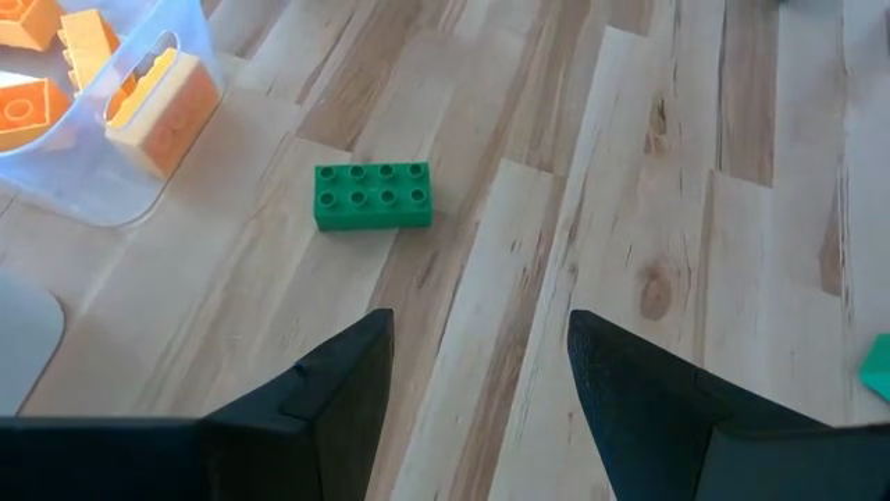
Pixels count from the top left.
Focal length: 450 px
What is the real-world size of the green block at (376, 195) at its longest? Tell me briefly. Around 6 cm long.
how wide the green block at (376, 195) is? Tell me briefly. About 4 cm, judging by the image.
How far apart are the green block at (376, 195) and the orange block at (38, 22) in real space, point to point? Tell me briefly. Around 24 cm, point to point.
